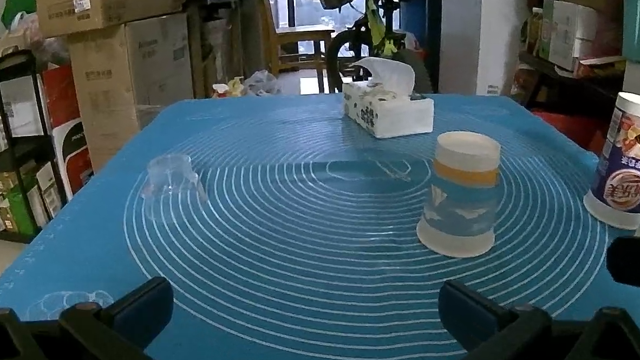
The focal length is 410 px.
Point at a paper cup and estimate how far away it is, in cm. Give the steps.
Pixel: (456, 226)
Edge pixels: (453, 257), (467, 132)
Span in pixels = √((467 - 453)² + (257 - 132)²) = 126 px
Real span ≈ 9.2 cm
Distance = focal length · real span / span in pixels = 410 · 9.2 / 126 = 29.9 cm
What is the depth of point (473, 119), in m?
0.566
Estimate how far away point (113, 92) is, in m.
1.008
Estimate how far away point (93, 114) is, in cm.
105.2
